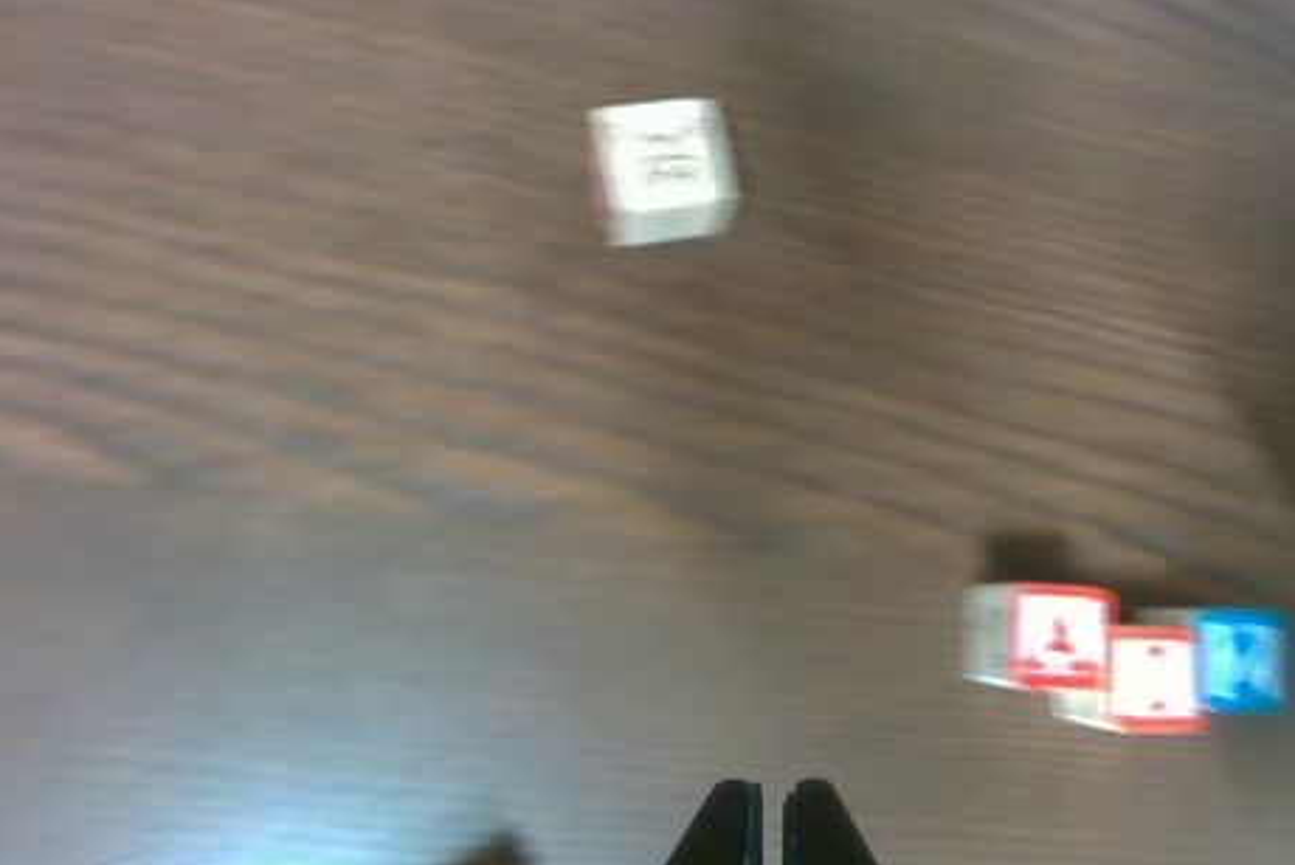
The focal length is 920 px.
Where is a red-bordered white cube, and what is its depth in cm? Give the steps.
Location: (1037, 624)
Opposite edges: (967, 636), (1104, 636)
Apparent size = 1104 − 967 = 137 px
Physical size ≈ 4.1 cm
Distance = focal length × physical size ÷ apparent size = 920 × 4.1 ÷ 137 = 27.5 cm
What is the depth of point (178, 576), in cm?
24.2
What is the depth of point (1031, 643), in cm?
26.1
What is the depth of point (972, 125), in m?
0.308
